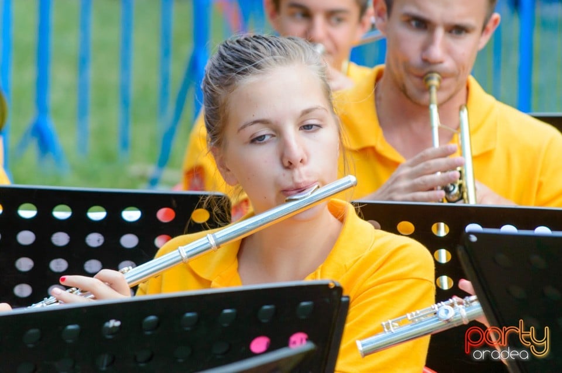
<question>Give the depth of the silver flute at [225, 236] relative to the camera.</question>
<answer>~171 cm</answer>
